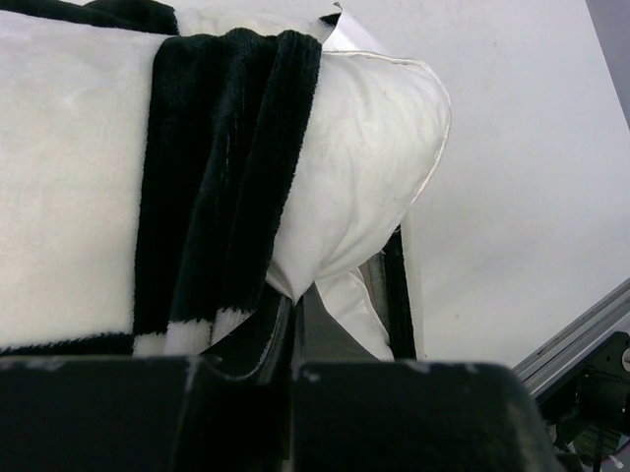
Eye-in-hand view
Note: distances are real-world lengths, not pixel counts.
**Question:** Could you work out the distance between point column 310, row 318 and point column 530, row 382? No need to be exact.
**Answer:** About 18 inches.

**Question:** Estimate how far from the lens point column 559, row 201 is. No need to be exact.
**Answer:** About 19 inches.

**Question:** What's the length of the vector from point column 568, row 287 to point column 559, row 201? No need to be exact.
**Answer:** About 4 inches.

**Question:** What distance is point column 568, row 287 from the camera at? No need to be exact.
**Answer:** About 19 inches.

**Question:** Please determine whether point column 449, row 193 is closer to the camera than point column 238, row 348.
**Answer:** No.

